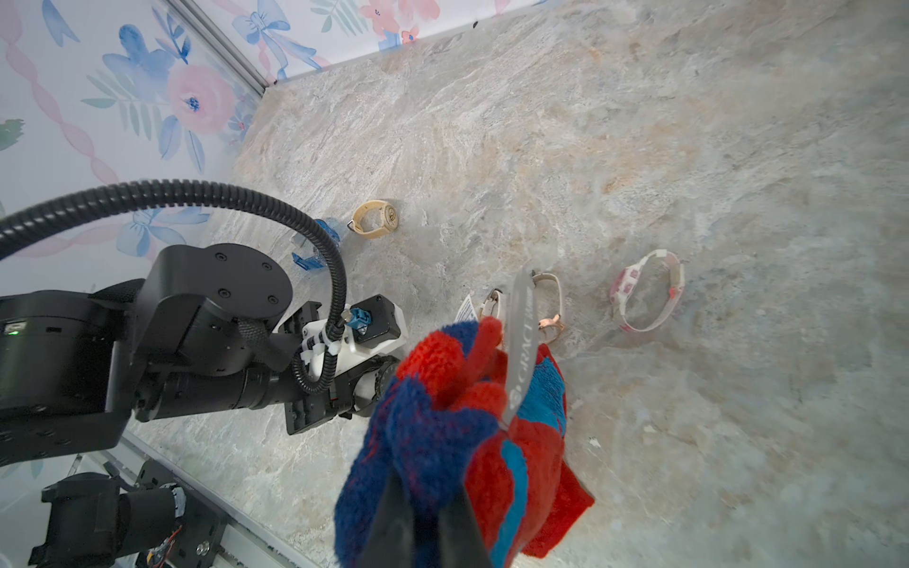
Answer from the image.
Does the pink-and-white watch at pixel (620, 292) span less than 1 inch in width? Yes or no?

no

With the tan watch at pixel (386, 211) as the goal, is the required motion of the pink-and-white watch at pixel (620, 292) to the left or to the right in the image?

left

is the pink-and-white watch at pixel (620, 292) closer to the camera than the cloth at pixel (433, 432) or farther? one word please

farther

Down or up: in the picture, where is the tan watch at pixel (386, 211) compared with the cloth at pixel (433, 432)?

up

Horizontally in the photo, is the path from the cloth at pixel (433, 432) to the pink-and-white watch at pixel (620, 292) to the right or to the left?

right

How does the tan watch at pixel (386, 211) compare with the pink-and-white watch at pixel (620, 292) in distance from the camera? Answer closer or farther.

farther

